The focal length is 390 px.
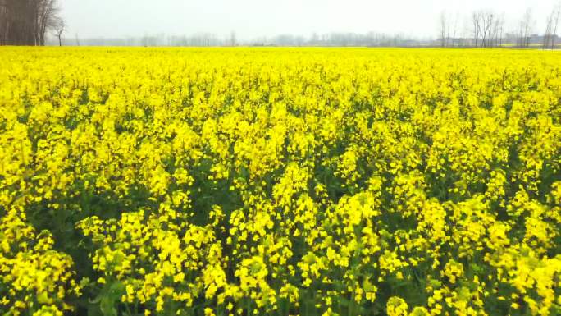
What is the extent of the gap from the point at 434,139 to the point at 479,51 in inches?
1753

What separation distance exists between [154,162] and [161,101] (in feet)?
16.3

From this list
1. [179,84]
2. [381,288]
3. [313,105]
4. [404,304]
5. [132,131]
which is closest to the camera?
[404,304]

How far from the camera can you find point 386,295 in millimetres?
4594

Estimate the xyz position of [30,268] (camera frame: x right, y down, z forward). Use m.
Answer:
(-2.03, 0.90, 3.17)

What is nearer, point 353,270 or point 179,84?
point 353,270

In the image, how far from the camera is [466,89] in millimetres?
15492

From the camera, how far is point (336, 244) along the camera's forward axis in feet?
12.8

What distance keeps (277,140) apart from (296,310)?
11.4ft

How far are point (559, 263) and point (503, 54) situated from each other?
128 ft

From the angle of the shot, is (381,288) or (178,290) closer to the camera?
(178,290)

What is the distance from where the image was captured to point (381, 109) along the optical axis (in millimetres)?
10836

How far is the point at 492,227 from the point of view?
12.9ft

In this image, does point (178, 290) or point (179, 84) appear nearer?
point (178, 290)

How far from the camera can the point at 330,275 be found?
4500 mm

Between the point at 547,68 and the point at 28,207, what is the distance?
78.4 ft

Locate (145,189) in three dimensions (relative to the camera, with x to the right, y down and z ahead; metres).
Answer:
(-2.17, 0.50, 6.27)

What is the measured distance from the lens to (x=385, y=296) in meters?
4.54

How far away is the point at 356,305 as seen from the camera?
3771mm

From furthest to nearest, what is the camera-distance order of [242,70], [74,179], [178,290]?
1. [242,70]
2. [74,179]
3. [178,290]

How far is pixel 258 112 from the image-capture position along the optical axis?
8.62m

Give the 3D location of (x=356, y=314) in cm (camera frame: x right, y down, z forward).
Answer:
(74, 153, 379)

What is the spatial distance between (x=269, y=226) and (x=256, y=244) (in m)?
1.37
